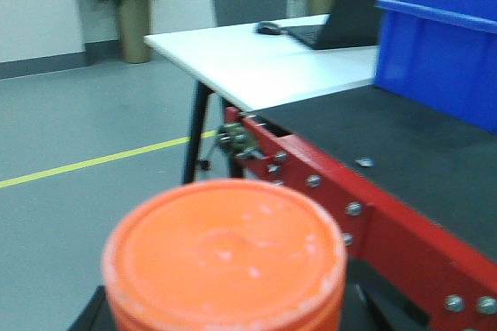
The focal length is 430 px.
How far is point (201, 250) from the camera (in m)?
0.086
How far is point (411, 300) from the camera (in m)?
0.544
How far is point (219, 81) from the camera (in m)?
1.023
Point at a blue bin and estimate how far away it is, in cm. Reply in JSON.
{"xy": [446, 61], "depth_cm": 79.8}
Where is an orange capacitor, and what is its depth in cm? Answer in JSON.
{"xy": [223, 280], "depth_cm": 7.9}
